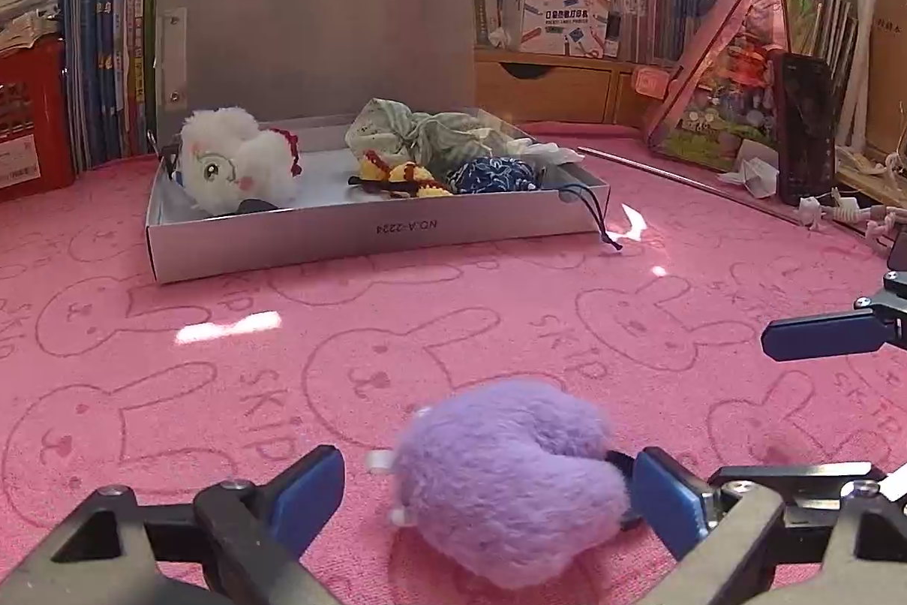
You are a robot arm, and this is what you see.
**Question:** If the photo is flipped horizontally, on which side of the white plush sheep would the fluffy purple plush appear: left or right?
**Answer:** left

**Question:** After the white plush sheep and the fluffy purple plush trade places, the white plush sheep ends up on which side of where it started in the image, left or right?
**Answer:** right

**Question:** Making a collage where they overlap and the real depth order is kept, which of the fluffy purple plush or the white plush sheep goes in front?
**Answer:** the fluffy purple plush

